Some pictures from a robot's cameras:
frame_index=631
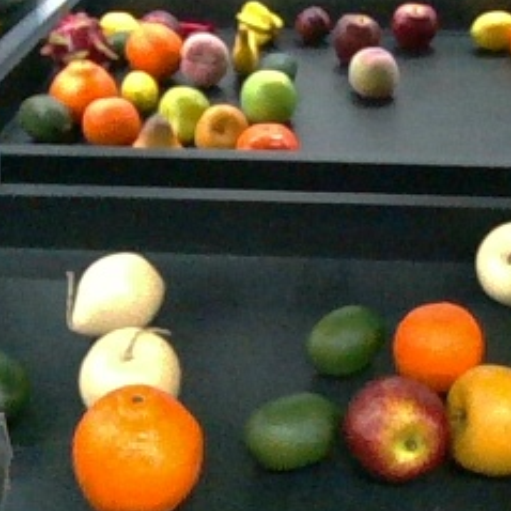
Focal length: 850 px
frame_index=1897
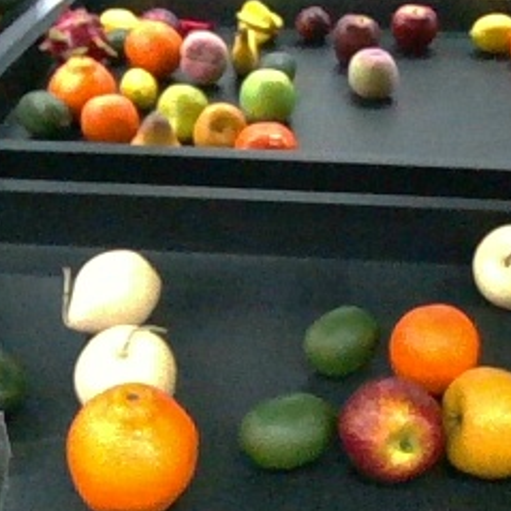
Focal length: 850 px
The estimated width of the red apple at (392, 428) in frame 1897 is 81 mm.
